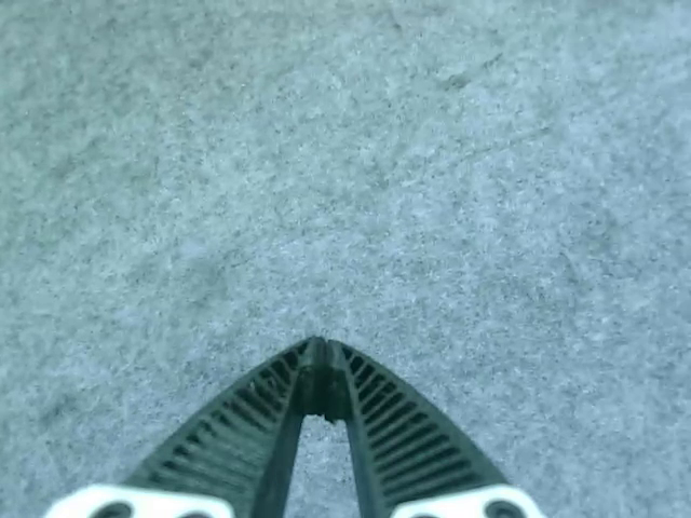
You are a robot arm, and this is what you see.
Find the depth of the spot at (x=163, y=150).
Its depth is about 21.7 centimeters.

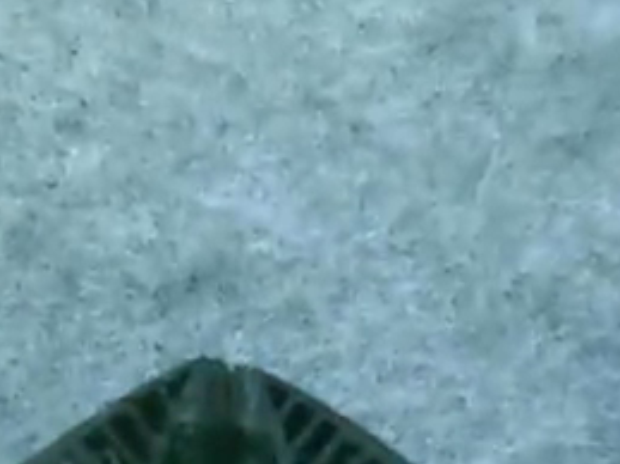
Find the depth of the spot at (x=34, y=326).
Its depth is about 18.4 centimeters.

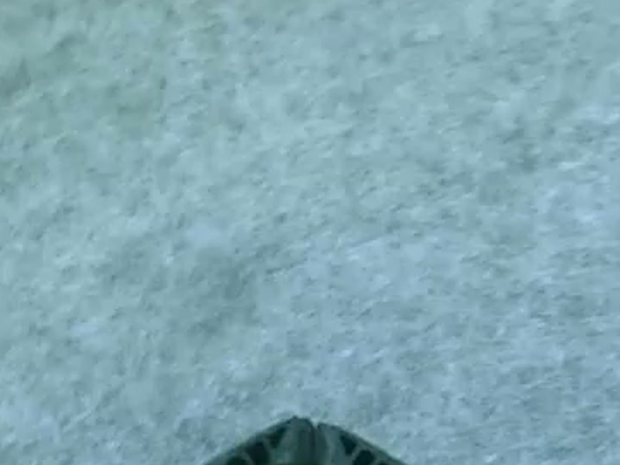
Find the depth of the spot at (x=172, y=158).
Its depth is about 21.0 centimeters.

